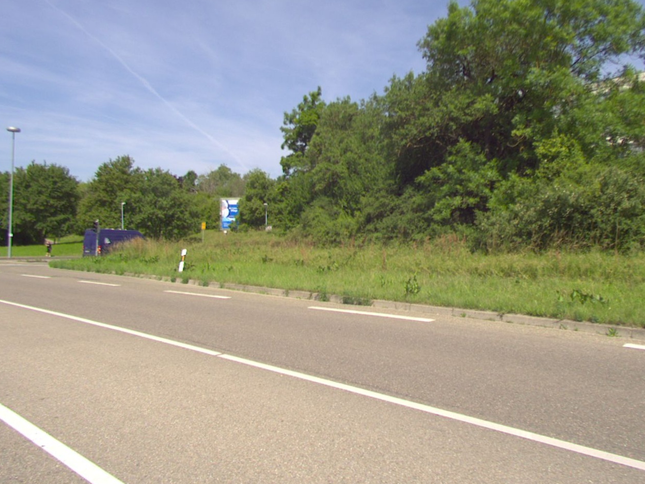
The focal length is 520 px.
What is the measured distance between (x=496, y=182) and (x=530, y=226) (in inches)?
201

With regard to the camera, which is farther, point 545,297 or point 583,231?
point 583,231

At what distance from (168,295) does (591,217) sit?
1266 cm

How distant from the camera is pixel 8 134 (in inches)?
1927

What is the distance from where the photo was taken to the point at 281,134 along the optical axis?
43.2 metres

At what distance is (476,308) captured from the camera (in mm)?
9234

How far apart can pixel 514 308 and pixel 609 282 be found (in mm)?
2753

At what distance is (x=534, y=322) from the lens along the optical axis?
8244 millimetres

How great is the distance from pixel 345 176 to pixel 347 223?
14.4 feet

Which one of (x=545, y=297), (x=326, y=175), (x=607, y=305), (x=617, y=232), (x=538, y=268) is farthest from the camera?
(x=326, y=175)

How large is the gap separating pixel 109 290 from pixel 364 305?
911 centimetres

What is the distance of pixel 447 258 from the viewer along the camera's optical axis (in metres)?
14.2

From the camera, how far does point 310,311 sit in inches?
414

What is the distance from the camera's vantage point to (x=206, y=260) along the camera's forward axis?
23115mm

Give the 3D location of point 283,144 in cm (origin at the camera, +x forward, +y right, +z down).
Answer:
(4276, -315, -784)

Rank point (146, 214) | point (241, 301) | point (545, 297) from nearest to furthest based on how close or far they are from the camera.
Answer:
point (545, 297) < point (241, 301) < point (146, 214)

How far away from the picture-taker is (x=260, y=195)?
69.3 m

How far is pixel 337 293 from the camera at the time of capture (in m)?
11.5

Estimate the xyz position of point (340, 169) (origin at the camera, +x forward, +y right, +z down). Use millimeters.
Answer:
(29792, 1055, -4099)

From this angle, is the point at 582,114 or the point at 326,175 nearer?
the point at 582,114

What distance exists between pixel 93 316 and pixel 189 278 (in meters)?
7.06

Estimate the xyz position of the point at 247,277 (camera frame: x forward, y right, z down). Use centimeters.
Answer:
(1735, -249, 113)

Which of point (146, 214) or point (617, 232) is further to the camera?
point (146, 214)
